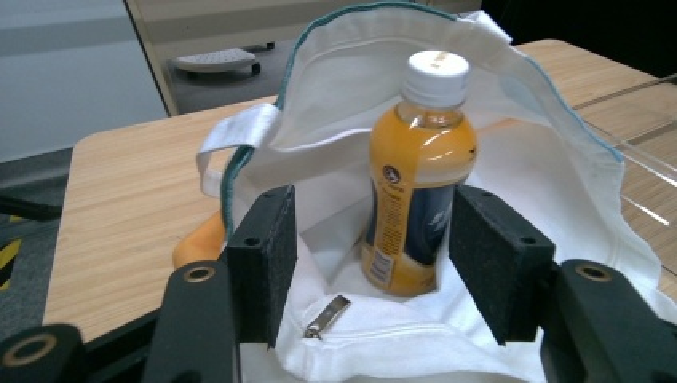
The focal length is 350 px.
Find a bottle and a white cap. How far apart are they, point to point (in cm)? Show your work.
Bottle: pixel (423, 141), depth ≈ 17.7 cm
White cap: pixel (438, 69), depth ≈ 16.1 cm
Gap in the image plane ≈ 3.1 cm
Depth gap = 17.7 − 16.1 = 1.6 cm
Distance = √(gap in the image plane² + depth gap²) = √(3.1² + 1.6²) = 3.5 cm
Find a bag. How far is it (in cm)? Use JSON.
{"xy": [548, 166], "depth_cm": 28.0}
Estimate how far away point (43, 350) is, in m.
0.051
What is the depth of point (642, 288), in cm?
24.2
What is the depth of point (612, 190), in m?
0.227
